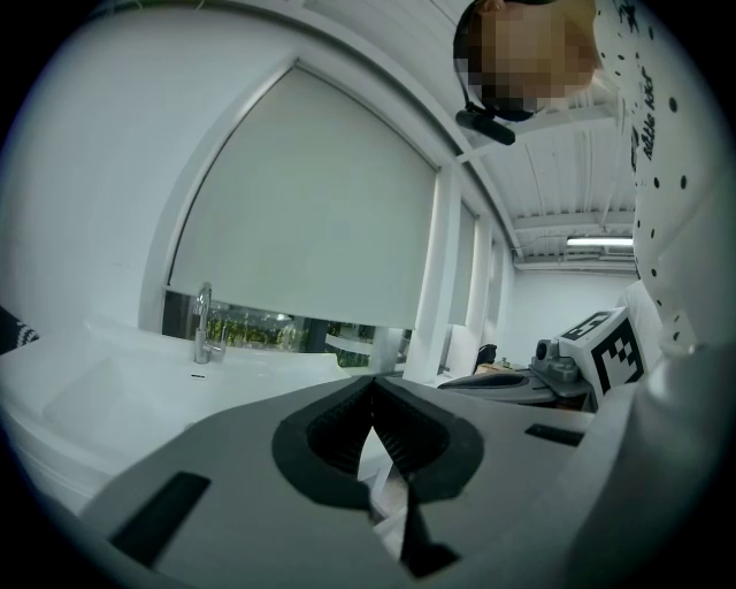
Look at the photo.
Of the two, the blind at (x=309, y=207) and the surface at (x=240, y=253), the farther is the blind at (x=309, y=207).
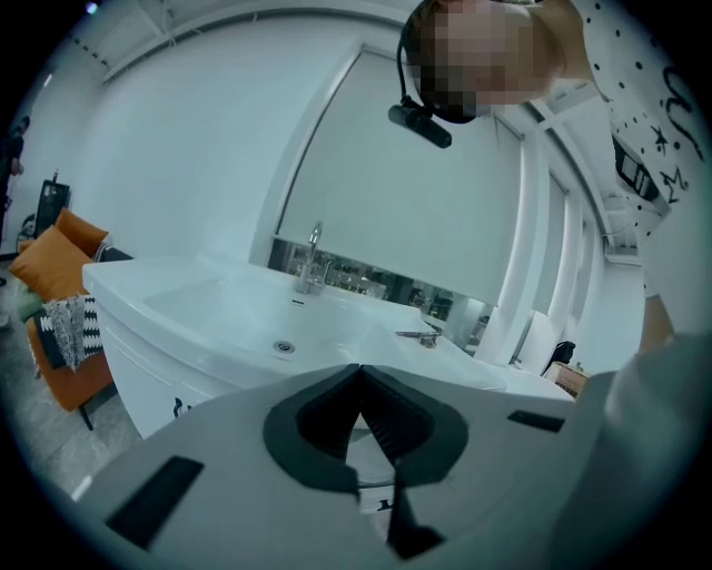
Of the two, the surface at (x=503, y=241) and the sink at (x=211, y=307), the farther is the surface at (x=503, y=241).
